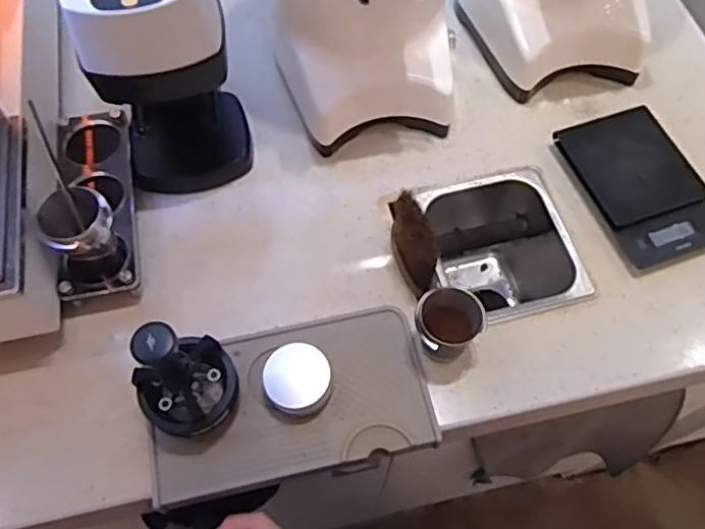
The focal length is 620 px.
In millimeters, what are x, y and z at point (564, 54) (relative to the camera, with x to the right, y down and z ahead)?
(248, -246, 722)

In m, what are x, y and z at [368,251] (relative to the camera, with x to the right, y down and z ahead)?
(0.017, -0.014, 0.669)

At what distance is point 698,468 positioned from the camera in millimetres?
1249

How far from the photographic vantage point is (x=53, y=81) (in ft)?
2.337

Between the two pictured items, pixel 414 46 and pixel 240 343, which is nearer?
pixel 240 343

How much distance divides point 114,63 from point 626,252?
0.536 meters

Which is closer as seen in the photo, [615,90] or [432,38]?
[432,38]

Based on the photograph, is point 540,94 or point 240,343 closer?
point 240,343

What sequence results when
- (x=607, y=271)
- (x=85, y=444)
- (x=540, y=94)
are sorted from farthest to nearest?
(x=540, y=94)
(x=607, y=271)
(x=85, y=444)

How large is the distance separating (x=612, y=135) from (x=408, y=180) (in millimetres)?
229

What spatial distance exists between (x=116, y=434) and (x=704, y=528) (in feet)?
3.848

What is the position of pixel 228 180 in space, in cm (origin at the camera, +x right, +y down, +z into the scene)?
(-14.0, -9.5, 69.8)

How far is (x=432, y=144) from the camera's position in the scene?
0.728 m

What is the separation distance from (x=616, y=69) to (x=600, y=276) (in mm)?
284

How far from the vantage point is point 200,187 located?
693 mm

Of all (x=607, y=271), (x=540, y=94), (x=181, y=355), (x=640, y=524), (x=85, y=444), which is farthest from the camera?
(x=640, y=524)

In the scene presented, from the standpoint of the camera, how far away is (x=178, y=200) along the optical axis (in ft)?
2.262

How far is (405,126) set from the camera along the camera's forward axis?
0.736m

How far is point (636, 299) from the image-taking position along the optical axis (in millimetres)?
637

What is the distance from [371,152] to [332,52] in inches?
4.78

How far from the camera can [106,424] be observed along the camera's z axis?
0.581m

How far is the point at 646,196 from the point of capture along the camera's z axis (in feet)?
2.154

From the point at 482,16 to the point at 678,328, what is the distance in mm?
437
